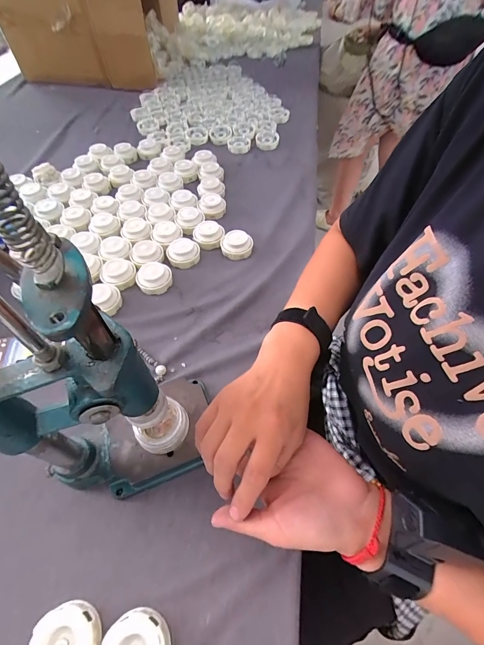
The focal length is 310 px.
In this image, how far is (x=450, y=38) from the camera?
3.744ft

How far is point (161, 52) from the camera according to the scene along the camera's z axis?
1396mm

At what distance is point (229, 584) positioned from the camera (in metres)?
0.327

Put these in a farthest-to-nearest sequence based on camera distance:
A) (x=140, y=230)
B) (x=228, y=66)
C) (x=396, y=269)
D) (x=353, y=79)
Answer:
(x=353, y=79)
(x=228, y=66)
(x=140, y=230)
(x=396, y=269)

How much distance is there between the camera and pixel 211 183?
2.372 ft

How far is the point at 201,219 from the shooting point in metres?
0.658

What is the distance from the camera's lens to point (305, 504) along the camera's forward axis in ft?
0.788

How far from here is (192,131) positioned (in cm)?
91.8

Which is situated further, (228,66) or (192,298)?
(228,66)

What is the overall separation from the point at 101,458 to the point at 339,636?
1.323ft

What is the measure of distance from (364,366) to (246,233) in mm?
425

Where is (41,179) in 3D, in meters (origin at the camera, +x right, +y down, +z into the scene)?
(-0.486, -0.346, 0.756)

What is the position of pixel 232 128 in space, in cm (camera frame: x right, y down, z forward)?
(-2.7, -56.8, 91.5)

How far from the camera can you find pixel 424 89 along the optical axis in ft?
3.919

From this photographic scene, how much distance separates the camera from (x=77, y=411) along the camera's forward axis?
0.237 m

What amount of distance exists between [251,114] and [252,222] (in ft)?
1.717

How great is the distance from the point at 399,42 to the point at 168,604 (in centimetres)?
166.8

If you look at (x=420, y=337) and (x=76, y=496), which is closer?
(x=420, y=337)

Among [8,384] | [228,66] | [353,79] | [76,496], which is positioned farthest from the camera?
[353,79]

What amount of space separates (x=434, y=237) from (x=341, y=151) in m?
1.396

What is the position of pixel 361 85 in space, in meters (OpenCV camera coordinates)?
(0.488, -0.966, 1.274)

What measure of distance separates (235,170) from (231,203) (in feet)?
0.497

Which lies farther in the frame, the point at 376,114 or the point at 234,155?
the point at 376,114
